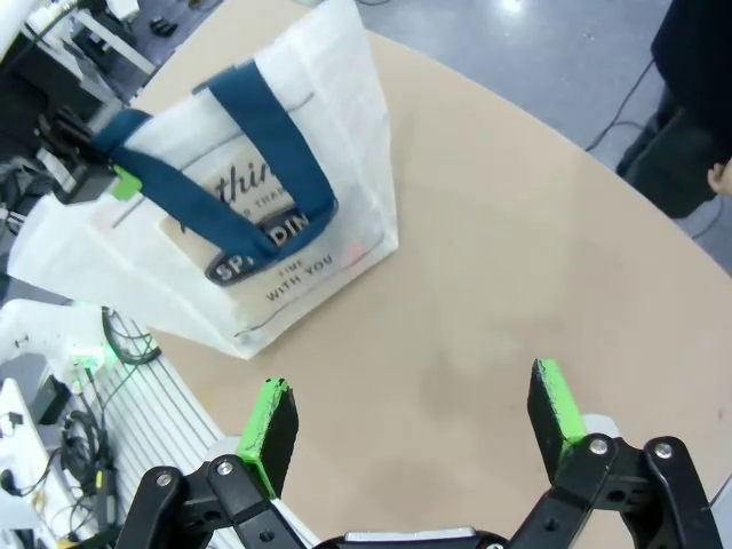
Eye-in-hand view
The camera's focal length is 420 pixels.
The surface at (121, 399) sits 73 centimeters from the camera.
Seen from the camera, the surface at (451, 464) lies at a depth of 44 centimeters.
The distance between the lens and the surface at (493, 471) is 42 centimeters.
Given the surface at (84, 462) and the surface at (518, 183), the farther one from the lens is the surface at (84, 462).
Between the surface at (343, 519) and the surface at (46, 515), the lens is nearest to the surface at (343, 519).
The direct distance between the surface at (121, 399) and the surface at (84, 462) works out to 23 centimeters.
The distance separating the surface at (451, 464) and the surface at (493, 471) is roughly 5 centimeters.
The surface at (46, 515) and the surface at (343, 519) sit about 95 centimeters from each other.
